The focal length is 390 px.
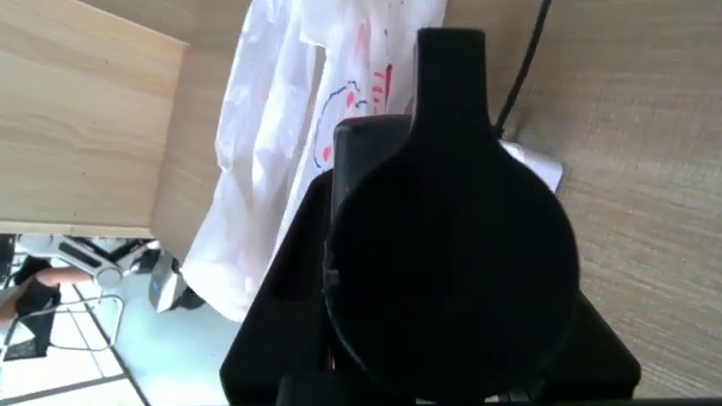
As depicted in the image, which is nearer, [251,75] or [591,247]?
[591,247]

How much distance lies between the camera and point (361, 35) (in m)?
0.252

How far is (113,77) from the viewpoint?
23.08 inches

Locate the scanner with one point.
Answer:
[539,169]

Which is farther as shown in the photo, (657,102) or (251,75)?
(251,75)

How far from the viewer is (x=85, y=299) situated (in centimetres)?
297.4

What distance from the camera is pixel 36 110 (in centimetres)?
53.8

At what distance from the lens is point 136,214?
0.668 meters

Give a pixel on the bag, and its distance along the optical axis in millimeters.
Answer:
[287, 145], 386 millimeters

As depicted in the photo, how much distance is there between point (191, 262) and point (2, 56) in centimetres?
40.8

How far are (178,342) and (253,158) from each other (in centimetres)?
220.8

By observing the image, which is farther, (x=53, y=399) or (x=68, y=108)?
(x=53, y=399)

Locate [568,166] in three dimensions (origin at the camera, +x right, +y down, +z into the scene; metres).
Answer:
(0.127, -0.023, 0.234)

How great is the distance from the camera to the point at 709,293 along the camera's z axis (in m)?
0.185

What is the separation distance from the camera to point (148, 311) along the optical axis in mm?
2529

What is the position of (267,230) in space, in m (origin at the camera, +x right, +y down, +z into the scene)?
(-0.100, 0.029, 0.415)

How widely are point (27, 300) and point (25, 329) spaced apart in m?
0.194

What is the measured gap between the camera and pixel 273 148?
14.97 inches

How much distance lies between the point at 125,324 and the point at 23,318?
0.596 metres
